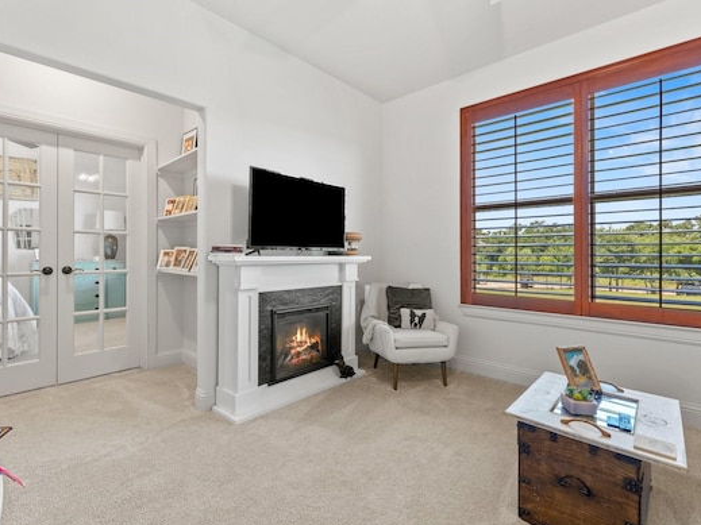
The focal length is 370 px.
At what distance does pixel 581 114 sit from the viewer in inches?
113

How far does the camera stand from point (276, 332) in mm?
2681

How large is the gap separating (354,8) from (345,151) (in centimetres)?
130

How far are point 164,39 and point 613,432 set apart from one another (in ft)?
10.4

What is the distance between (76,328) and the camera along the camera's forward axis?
3064mm

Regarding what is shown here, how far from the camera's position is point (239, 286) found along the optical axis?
95.9 inches

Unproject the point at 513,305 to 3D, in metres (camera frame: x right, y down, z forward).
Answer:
(1.40, 0.37, 3.23)

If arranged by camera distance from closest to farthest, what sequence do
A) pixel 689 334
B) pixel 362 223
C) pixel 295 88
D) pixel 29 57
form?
pixel 29 57
pixel 689 334
pixel 295 88
pixel 362 223

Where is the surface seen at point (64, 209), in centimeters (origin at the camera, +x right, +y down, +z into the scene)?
(-235, -43, 297)

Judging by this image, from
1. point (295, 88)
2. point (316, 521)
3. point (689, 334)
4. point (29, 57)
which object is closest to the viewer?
point (316, 521)

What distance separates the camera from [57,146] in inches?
115

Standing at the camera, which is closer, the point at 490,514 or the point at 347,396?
the point at 490,514

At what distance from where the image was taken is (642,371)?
265 cm

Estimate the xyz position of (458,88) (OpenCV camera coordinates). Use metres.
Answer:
(1.01, -1.64, 3.48)

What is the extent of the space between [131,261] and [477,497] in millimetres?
3258

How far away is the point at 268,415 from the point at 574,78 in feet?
11.1

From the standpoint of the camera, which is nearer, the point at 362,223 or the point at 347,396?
the point at 347,396

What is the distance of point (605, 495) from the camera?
4.68 ft

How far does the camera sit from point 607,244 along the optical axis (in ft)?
9.13

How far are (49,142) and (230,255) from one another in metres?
1.90

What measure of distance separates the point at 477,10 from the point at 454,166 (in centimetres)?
128

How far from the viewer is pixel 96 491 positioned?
1.69 m

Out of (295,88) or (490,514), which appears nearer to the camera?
(490,514)
